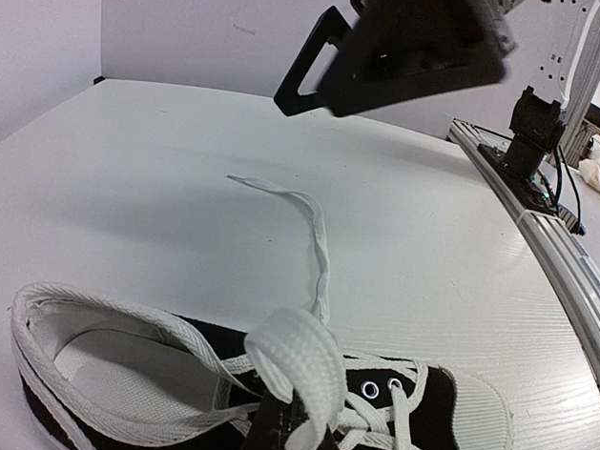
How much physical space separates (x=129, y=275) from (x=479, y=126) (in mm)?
693

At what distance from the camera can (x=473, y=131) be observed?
0.607m

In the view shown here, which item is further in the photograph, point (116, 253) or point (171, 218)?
point (171, 218)

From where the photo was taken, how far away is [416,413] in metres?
0.124

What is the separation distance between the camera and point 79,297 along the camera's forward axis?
9.5cm

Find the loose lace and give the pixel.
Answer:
[321,240]

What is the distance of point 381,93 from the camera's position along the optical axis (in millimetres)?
118

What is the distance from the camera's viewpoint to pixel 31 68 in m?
0.337

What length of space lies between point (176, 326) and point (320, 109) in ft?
1.642

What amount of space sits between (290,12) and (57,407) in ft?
1.988

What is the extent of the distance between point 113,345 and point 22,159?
31.2 centimetres

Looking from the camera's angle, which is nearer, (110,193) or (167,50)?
(110,193)

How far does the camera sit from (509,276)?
0.285 meters

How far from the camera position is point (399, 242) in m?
0.293

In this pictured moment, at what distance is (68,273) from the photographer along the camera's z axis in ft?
0.626

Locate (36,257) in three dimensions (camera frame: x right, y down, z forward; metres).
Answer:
(-0.201, 0.026, 0.191)

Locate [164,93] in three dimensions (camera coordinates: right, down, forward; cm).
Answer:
(-22.7, -22.0, 48.3)

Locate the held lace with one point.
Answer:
(300,359)

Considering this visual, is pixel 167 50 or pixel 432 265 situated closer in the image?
pixel 432 265
